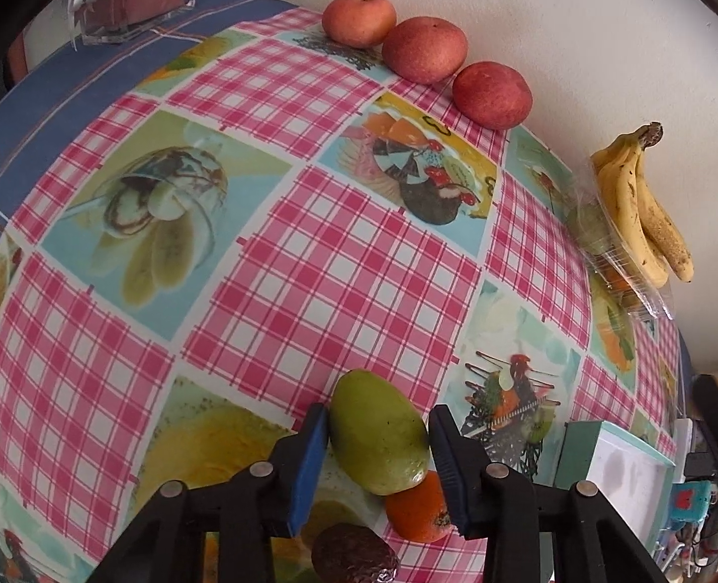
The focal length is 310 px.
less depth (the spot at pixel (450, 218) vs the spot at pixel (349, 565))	spot at pixel (349, 565)
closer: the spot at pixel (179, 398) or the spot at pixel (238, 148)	spot at pixel (179, 398)
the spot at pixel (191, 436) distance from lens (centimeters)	10.5
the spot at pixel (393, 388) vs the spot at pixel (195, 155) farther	spot at pixel (195, 155)
